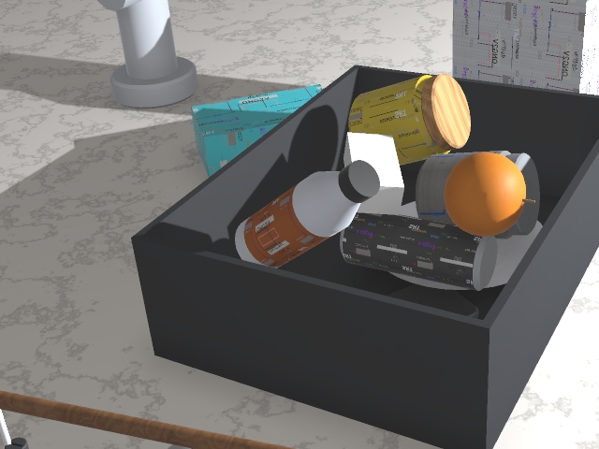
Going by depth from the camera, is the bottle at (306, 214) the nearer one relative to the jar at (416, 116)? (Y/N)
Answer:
Y
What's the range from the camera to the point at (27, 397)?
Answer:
around 45.2 cm
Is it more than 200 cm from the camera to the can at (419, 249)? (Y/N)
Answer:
N
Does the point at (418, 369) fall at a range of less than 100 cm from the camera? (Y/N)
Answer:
Y
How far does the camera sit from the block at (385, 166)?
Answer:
around 84.5 cm
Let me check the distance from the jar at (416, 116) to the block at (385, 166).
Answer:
around 6.9 cm
